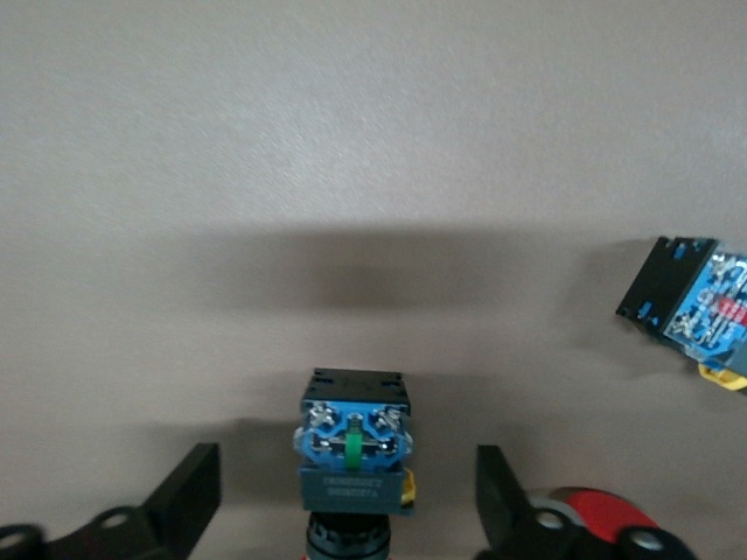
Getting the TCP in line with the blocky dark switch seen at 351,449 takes 2 mm to the right and 12 mm up.
